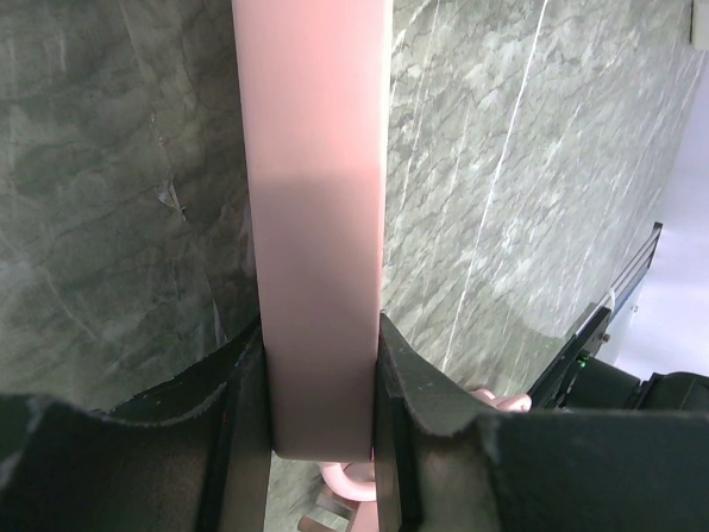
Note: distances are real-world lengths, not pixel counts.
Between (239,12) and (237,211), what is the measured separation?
61 millimetres

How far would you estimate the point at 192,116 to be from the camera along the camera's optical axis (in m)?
0.109

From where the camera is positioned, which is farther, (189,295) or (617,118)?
(617,118)

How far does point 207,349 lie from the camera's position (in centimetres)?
13.8

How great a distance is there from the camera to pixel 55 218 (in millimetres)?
95

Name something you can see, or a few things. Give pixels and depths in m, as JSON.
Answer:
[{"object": "strip", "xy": [312, 155], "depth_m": 0.085}]

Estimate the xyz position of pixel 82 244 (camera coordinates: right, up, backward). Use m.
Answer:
(-0.060, 0.005, -0.101)

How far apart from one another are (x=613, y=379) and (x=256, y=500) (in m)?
0.466

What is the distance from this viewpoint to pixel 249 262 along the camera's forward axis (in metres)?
0.138

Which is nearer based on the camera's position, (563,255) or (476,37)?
(476,37)

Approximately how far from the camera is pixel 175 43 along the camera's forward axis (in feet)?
0.329

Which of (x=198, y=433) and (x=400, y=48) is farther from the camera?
(x=400, y=48)

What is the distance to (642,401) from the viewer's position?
1.469 ft

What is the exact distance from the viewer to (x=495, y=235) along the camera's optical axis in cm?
25.7

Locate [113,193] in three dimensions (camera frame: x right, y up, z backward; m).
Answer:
(-0.054, 0.016, -0.102)

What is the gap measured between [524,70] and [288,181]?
6.88 inches

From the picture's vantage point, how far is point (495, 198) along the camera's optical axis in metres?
0.241

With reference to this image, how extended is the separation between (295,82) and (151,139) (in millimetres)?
44
